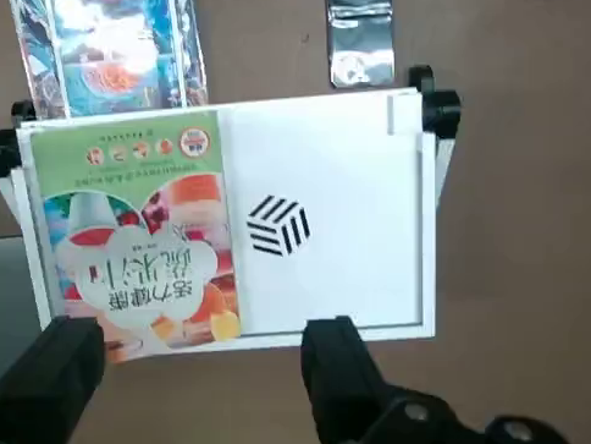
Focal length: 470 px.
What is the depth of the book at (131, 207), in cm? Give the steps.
Real size ≈ 24.6 cm
Opposite edges: (122, 121), (147, 353)
Size in pixels = √((147 − 122)² + (353 − 121)²) = 233 px
Distance = focal length × real size / size in pixels = 470 × 24.6 / 233 = 49.6 cm
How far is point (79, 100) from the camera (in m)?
0.540
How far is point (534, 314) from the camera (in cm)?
62.2
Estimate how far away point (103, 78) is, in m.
0.543
